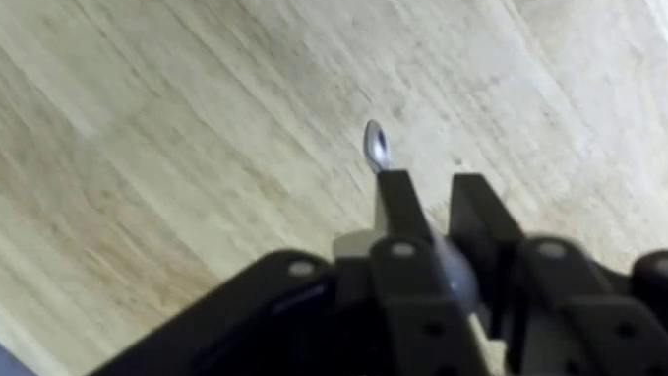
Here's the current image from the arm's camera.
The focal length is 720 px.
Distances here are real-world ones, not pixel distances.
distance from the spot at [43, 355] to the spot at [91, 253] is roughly 75 millimetres
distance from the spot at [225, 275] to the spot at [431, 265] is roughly 277 millimetres
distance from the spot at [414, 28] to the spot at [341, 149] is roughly 70 millimetres
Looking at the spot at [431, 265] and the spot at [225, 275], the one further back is the spot at [225, 275].
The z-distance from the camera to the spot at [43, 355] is 404 millimetres.
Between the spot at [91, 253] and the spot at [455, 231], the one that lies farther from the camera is the spot at [91, 253].
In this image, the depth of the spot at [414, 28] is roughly 336 millimetres.
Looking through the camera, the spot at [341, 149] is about 361 millimetres away.
